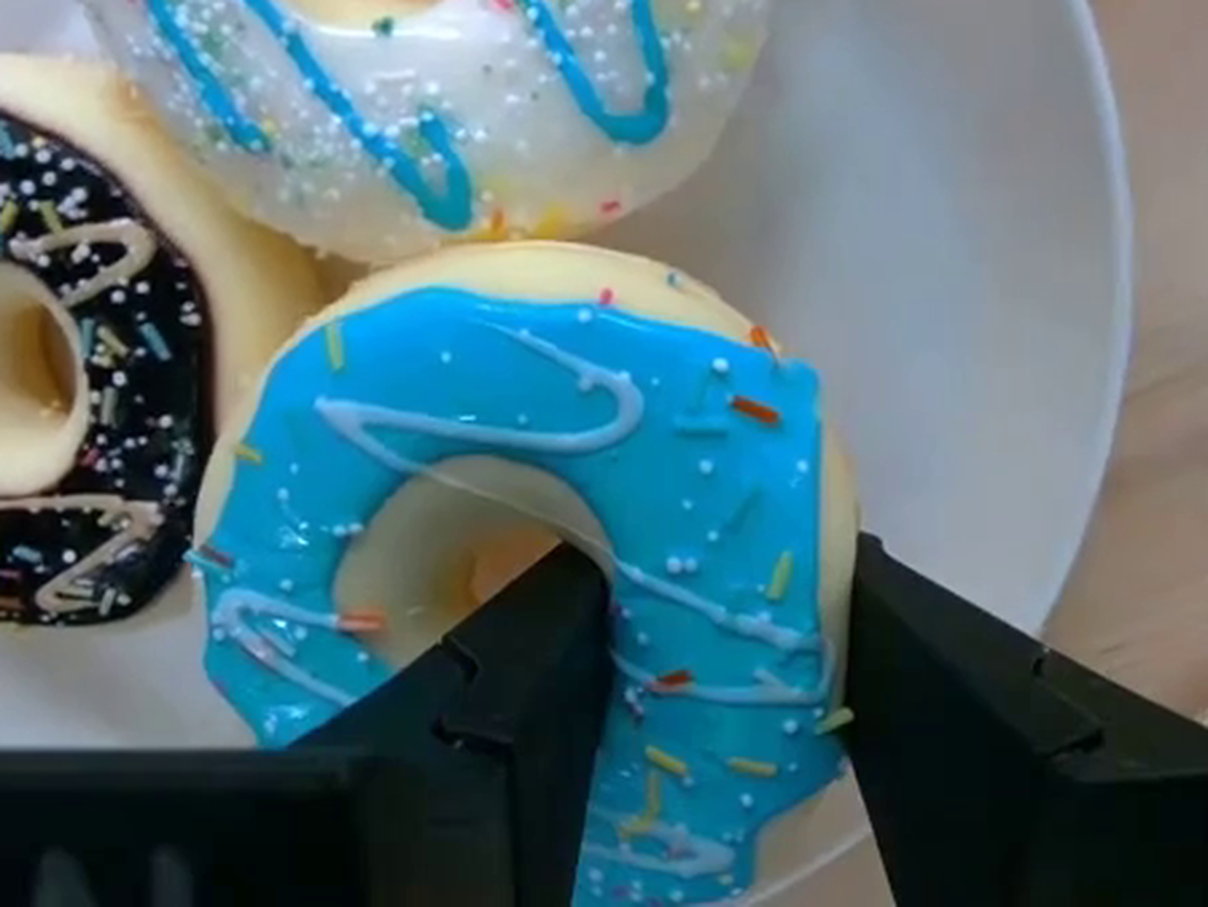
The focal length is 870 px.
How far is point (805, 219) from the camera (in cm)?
12.3
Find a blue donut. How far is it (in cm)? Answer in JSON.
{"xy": [663, 413], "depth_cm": 8.4}
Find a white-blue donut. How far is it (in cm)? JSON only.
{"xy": [491, 117], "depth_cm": 9.4}
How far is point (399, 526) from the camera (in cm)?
9.0
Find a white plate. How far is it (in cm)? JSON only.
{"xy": [902, 222], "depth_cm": 12.1}
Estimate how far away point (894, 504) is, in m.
0.13
